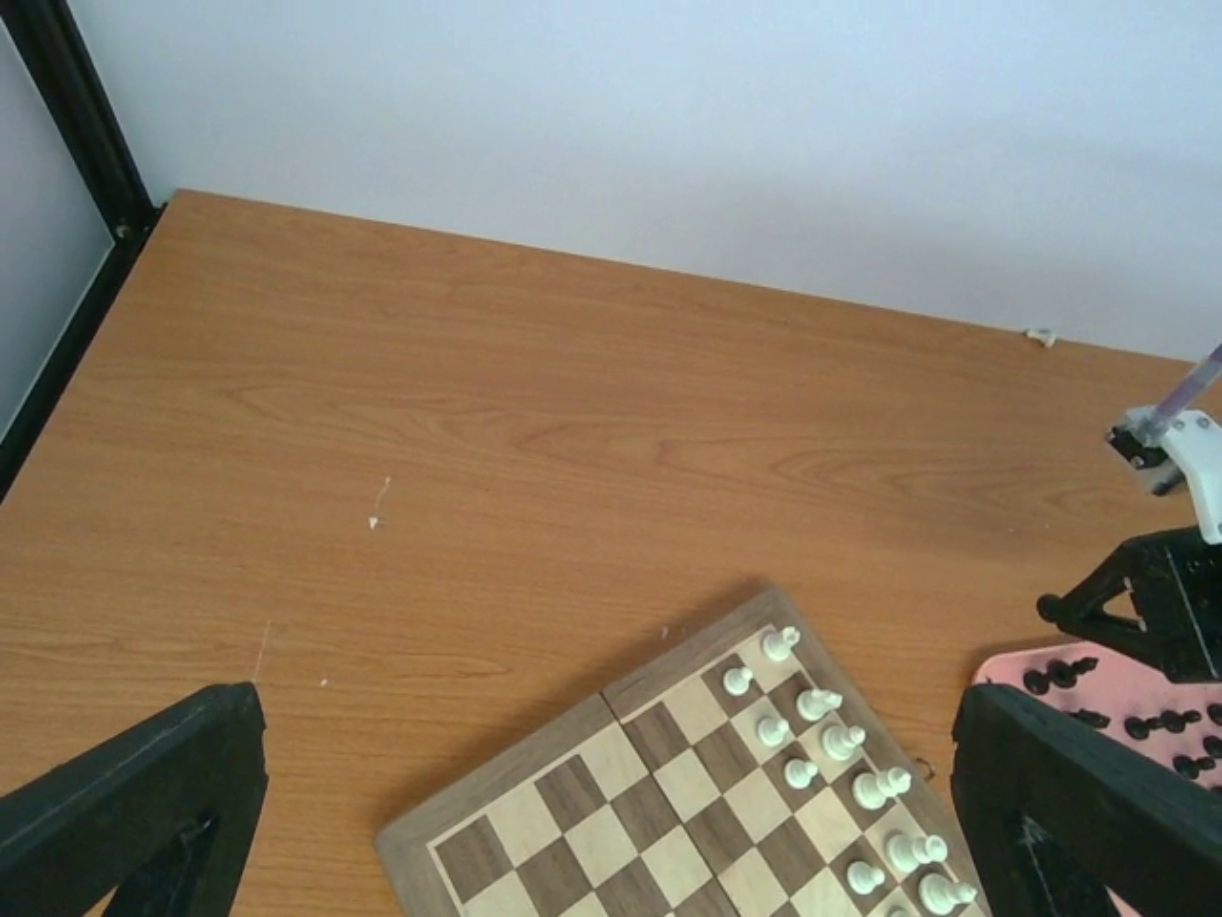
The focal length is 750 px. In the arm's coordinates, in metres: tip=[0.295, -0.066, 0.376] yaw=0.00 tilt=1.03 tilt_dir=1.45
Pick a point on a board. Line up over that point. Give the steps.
Board: pixel (646, 803)
Where the gripper would land: (479, 897)
Gap right in the image ≈ 0.087 m
Gap up in the image ≈ 0.047 m
Image right, in the arm's axes = (cos(yaw), sin(yaw)) = (cos(0.00), sin(0.00)) = (1.000, 0.000)
Image up, in the arm's axes = (-sin(yaw), cos(yaw)) = (0.000, 1.000)
Move = gap right × image right + gap up × image up = 0.087 × (1.000, 0.000) + 0.047 × (0.000, 1.000) = (0.087, 0.047) m
Target = tip + move = (0.295, -0.066) + (0.087, 0.047) = (0.382, -0.019) m
Length of the move = √(0.087² + 0.047²) = 0.099 m
Lined up before the move (within 0.02 m)? 0.099 ≥ 0.02, so no
